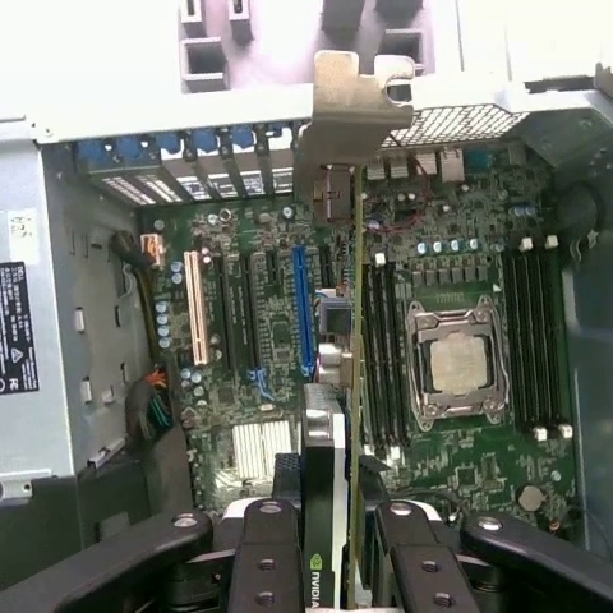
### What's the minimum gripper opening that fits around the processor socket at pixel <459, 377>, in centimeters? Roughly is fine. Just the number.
7

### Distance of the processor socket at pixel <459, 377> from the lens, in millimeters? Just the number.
390

